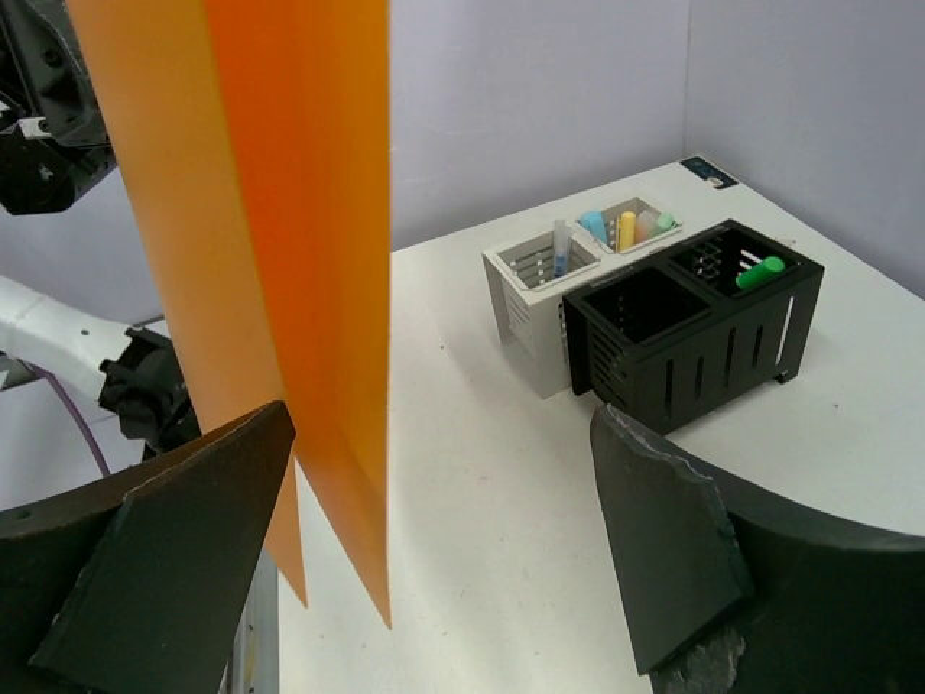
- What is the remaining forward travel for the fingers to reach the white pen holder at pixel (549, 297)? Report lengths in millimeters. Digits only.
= 282
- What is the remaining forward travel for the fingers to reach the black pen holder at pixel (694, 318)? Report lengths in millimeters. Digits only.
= 224
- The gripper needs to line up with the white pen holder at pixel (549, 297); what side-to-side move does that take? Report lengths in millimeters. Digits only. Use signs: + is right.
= 83
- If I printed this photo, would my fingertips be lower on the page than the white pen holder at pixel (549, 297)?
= yes
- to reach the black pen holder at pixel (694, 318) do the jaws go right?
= yes
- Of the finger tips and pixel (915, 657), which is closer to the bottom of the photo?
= pixel (915, 657)
